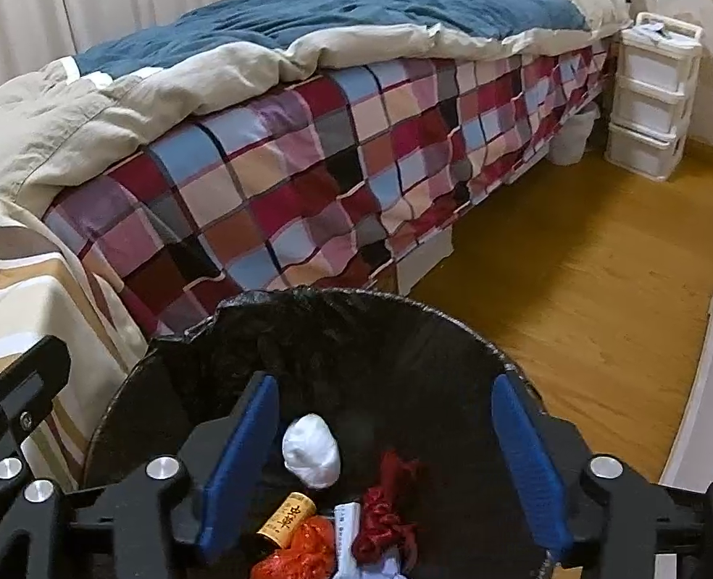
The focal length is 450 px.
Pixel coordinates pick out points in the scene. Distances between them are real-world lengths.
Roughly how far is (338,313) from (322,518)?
0.150 m

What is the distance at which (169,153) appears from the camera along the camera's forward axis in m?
0.438

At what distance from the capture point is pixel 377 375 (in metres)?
0.314

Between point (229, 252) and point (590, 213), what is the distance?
1151mm

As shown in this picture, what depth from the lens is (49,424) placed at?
0.190m

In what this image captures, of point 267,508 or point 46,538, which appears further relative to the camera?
point 267,508

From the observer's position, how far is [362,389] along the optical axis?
1.059 feet

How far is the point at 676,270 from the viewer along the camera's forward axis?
1.009 m

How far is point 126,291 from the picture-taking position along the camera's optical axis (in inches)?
17.15

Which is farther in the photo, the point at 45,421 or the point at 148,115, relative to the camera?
the point at 148,115

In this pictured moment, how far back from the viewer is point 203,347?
0.301 meters

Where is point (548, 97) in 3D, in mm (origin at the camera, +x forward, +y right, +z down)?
(1002, 491, -496)

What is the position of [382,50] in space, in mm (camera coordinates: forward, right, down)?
(569, 34, -339)

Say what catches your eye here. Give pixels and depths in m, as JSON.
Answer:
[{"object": "white wad", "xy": [311, 451], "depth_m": 0.311}, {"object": "black-lined trash bin", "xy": [154, 375], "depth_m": 0.283}, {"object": "small brown bottle", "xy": [286, 520], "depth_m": 0.289}, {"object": "orange-red wrapper", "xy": [293, 568], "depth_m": 0.246}]

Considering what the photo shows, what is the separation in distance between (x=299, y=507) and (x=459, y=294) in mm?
848

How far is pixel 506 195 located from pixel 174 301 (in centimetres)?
114.5

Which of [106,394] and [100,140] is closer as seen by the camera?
[106,394]

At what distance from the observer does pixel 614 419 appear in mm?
758
